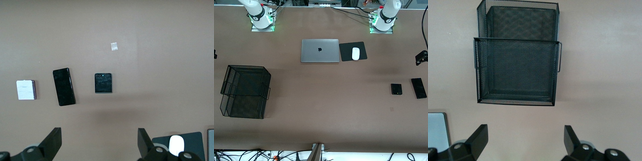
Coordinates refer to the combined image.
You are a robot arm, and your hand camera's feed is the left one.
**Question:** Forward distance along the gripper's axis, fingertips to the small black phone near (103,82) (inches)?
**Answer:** Approximately 15.0 in.

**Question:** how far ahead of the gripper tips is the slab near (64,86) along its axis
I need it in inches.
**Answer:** Approximately 15.4 in.

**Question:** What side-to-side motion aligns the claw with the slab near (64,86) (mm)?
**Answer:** 178 mm left.

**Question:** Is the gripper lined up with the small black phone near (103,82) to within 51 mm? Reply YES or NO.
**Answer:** YES.

